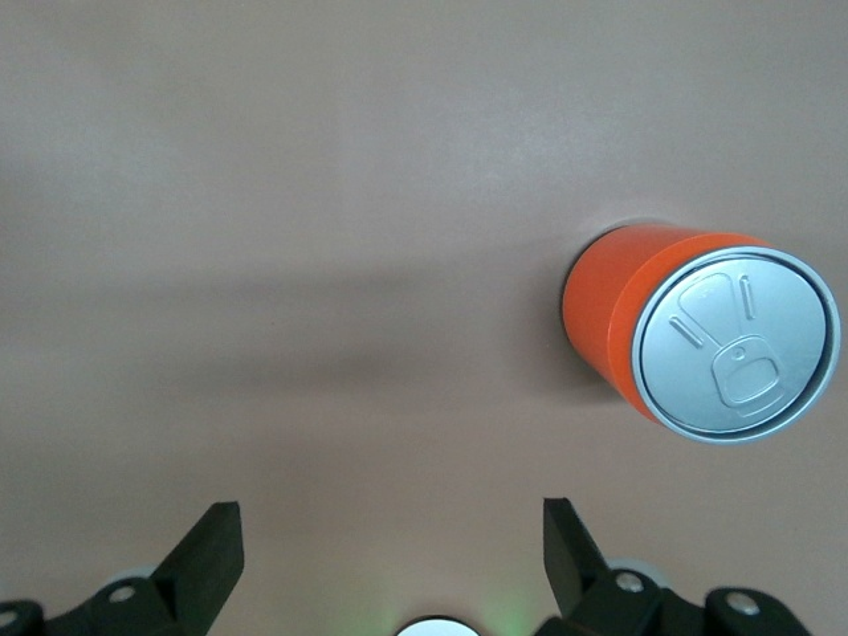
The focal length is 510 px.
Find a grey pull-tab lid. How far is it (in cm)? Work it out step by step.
Position in the image: (737, 334)
Edges: (736, 248), (736, 441)
Span in pixels = 441 - 248 = 193 px
Physical span ≈ 16.2 cm
Depth = focal length × physical span / span in pixels = 510 × 16.2 / 193 = 42.8 cm
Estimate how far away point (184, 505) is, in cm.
67.6
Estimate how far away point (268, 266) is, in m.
0.601
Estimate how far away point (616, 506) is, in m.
0.656
